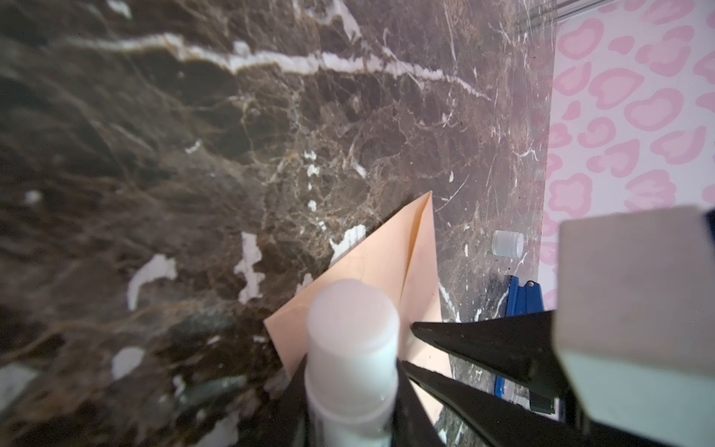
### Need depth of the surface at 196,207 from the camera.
~0.067 meters

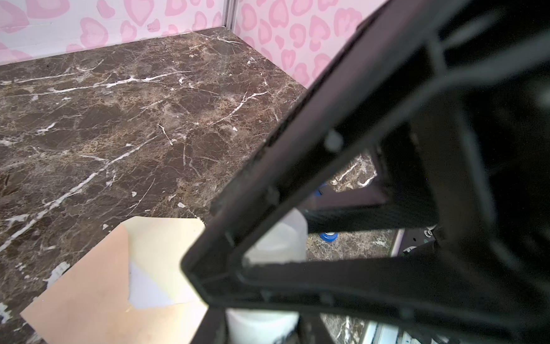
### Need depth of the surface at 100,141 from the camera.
~0.319 meters

